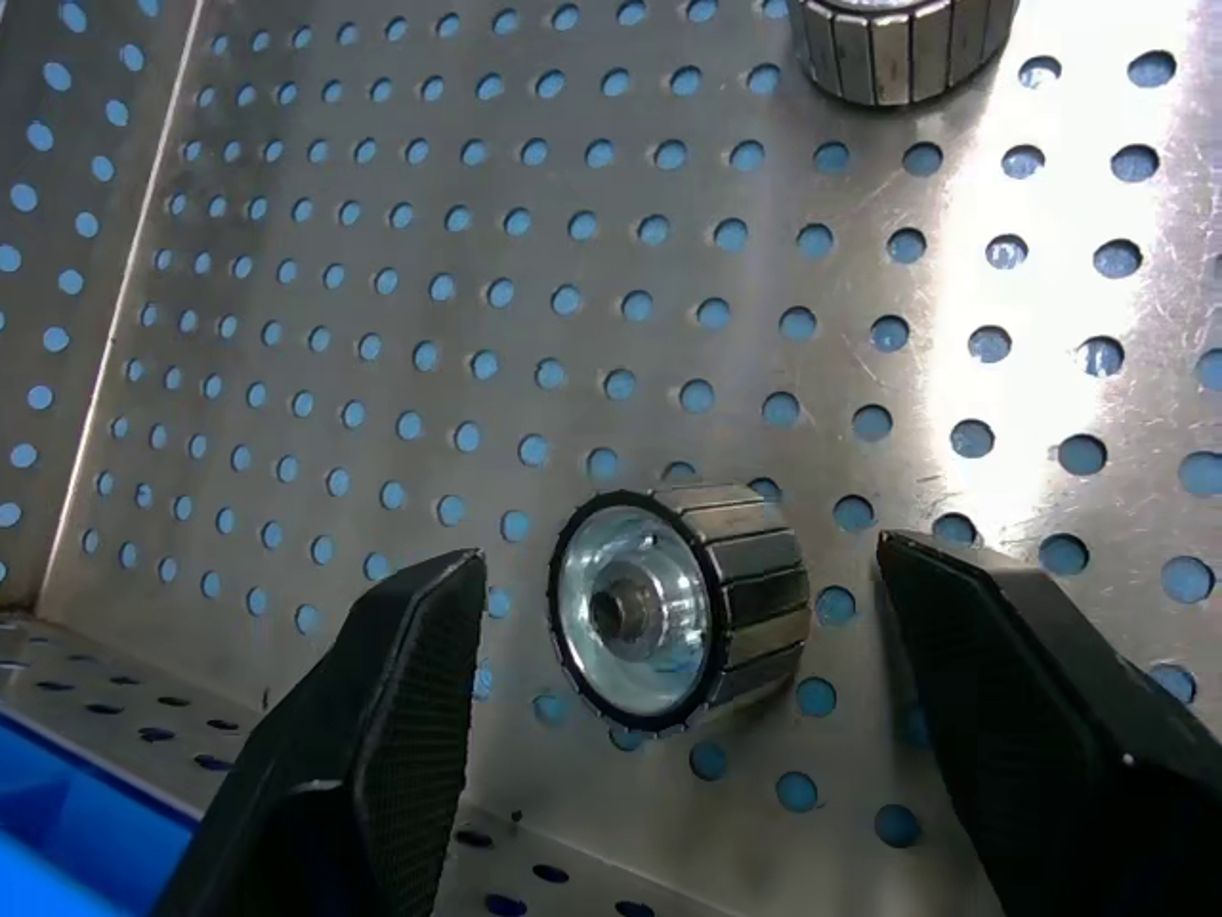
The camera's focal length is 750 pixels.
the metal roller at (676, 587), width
Just about 3.9 centimeters.

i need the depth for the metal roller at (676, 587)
About 10.0 centimeters from the camera.

